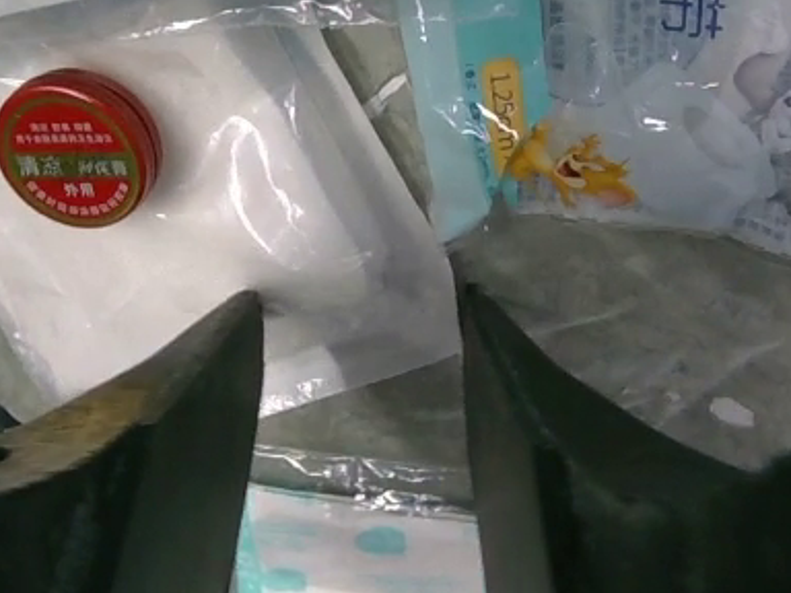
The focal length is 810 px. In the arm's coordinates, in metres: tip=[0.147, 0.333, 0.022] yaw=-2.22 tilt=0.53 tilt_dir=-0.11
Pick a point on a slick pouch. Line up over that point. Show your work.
Slick pouch: pixel (231, 215)
Spot straight below the gripper: (361, 310)
Gap right in the picture: about -0.022 m
Gap up in the picture: about 0.019 m
Picture right, in the arm's axes = (cos(yaw), sin(yaw)) = (cos(-2.22), sin(-2.22)) = (-0.605, -0.797)
Picture up, in the arm's axes = (-sin(yaw), cos(yaw)) = (0.797, -0.605)
Move = gap right * picture right + gap up * picture up = -0.022 * (-0.605, -0.797) + 0.019 * (0.797, -0.605) = (0.028, 0.006) m
New position = tip + move = (0.147, 0.333) + (0.028, 0.006) = (0.175, 0.339) m
Length of the move = sqrt(0.028^2 + 0.006^2) = 0.029 m
Lined up before moving (within 0.02 m)? 0.029 >= 0.02, so no
